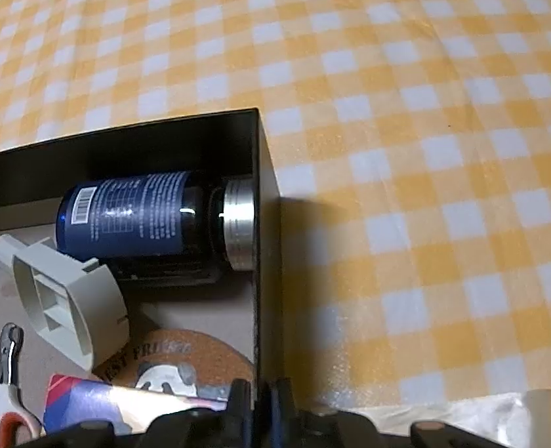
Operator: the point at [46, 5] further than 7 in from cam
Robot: Yes.
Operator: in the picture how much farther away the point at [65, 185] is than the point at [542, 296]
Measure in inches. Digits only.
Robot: 1.2
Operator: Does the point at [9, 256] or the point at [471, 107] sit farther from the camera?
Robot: point at [471, 107]
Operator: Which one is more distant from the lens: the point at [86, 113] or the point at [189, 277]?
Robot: point at [86, 113]
